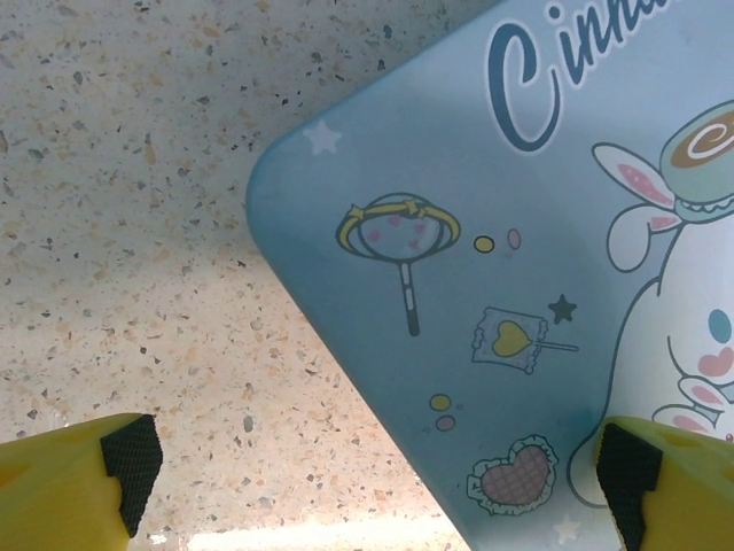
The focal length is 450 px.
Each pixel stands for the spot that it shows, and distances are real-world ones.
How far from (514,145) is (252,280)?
95mm

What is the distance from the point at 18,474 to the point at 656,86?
0.134 meters

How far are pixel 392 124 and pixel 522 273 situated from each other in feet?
0.125

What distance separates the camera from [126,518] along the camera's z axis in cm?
8.4

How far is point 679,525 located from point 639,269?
46mm

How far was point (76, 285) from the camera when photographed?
0.447ft

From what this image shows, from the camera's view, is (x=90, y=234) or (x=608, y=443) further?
(x=90, y=234)

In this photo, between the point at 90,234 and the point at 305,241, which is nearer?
the point at 305,241

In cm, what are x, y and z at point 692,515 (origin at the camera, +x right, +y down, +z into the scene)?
(4.9, 3.6, 6.6)

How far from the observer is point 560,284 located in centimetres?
8.9

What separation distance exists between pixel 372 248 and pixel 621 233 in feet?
0.168

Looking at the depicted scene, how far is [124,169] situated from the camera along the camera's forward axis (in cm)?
13.7

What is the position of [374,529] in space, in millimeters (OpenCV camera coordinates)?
(3, 93, 161)

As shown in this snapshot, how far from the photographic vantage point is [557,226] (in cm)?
8.7

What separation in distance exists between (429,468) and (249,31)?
0.139 m

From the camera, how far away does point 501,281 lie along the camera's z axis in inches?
3.42

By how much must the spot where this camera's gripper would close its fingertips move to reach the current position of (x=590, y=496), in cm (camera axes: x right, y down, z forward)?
(4.7, 1.4, 0.3)

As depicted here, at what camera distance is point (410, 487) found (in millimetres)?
163

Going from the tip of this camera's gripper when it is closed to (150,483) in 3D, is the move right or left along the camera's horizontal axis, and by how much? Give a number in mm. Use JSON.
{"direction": "left", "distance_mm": 47}

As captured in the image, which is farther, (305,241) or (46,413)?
(46,413)

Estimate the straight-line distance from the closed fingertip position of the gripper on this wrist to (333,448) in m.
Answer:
0.070

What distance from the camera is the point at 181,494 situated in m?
0.146

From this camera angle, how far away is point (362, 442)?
0.158 meters

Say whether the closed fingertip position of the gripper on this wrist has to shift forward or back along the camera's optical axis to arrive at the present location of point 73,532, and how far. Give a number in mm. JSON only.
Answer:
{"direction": "back", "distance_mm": 23}

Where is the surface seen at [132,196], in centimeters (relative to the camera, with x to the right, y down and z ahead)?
(-7.3, -2.4, 13.8)
